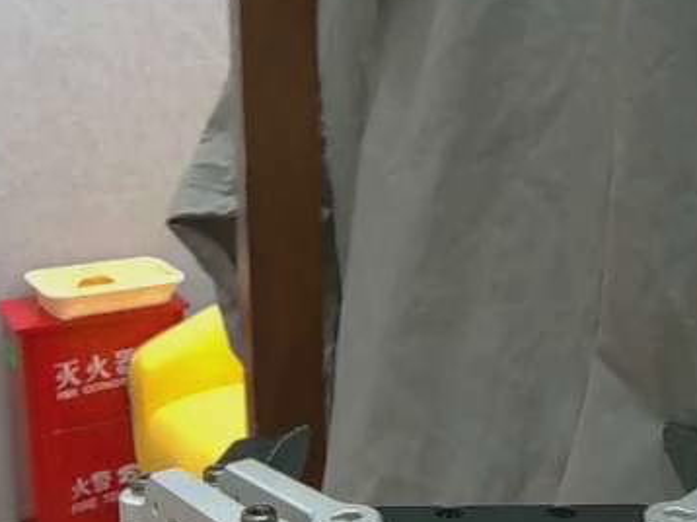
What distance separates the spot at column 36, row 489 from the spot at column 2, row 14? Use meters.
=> 1.00 meters
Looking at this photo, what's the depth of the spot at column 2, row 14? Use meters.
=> 1.74 meters
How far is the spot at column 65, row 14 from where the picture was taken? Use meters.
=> 1.81 meters
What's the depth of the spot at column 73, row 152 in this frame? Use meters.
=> 1.86 meters
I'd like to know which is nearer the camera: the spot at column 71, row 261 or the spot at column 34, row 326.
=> the spot at column 34, row 326
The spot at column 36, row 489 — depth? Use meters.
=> 1.59 meters
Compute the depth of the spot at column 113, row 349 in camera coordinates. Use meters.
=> 1.62 meters
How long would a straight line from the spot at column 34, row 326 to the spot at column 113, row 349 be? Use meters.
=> 0.15 meters
